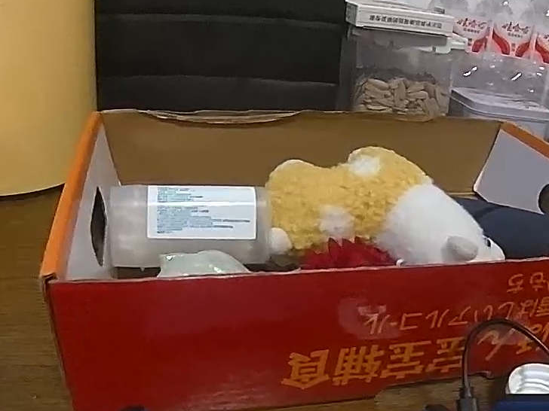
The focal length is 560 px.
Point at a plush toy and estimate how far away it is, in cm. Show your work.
Location: (375, 196)
Edge pixels: (268, 196), (465, 211)
Size in the image = sqrt((465 - 268)^2 + (211 - 196)^2) = 198 px
Actual size: about 10.7 cm
Distance = focal length * actual size / size in the image = 560 * 10.7 / 198 = 30.3 cm
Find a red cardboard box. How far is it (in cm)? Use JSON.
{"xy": [186, 345], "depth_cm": 20.2}
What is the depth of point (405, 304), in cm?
21.4
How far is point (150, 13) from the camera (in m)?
0.487
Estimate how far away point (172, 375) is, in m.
0.209
